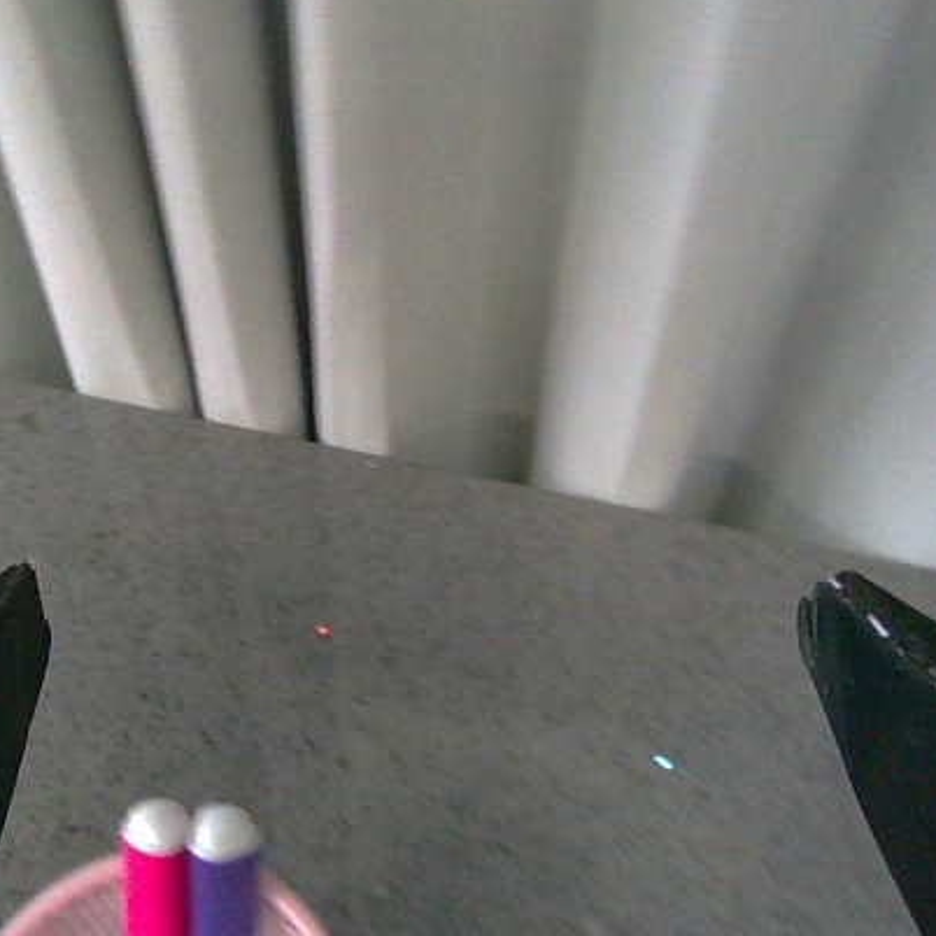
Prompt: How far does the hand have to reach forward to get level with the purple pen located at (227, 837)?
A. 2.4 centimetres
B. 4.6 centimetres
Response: B.

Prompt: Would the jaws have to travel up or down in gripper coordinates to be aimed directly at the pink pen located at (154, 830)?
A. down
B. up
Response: A.

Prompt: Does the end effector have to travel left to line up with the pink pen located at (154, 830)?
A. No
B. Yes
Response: B.

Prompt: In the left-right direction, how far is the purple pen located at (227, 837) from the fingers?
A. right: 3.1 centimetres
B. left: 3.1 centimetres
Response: B.

